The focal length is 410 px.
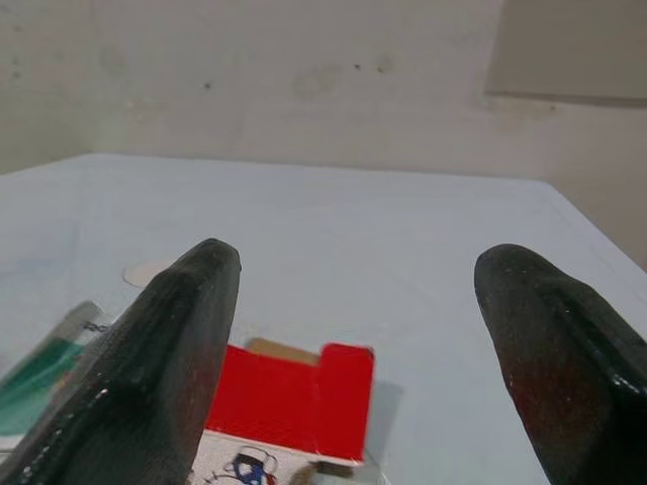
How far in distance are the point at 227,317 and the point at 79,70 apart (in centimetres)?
89.3

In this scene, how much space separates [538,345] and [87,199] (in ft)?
1.732

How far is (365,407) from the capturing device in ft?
0.591

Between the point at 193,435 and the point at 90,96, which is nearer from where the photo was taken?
the point at 193,435

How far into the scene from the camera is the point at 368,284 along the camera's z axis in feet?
1.036

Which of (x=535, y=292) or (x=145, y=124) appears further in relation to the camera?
(x=145, y=124)

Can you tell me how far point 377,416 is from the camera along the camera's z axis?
0.194m

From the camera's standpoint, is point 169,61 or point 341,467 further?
point 169,61

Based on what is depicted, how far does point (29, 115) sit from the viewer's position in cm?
81.2

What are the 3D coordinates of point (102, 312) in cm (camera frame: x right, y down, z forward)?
(-14.1, 4.7, 25.9)

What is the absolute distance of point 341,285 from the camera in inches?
12.29

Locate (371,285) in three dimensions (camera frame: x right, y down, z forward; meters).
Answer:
(0.036, 0.036, 0.314)

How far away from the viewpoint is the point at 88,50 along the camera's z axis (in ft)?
2.553

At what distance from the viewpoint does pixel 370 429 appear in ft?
0.612

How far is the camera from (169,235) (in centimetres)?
38.4

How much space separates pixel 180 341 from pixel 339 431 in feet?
0.415

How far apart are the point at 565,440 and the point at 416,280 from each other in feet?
0.845
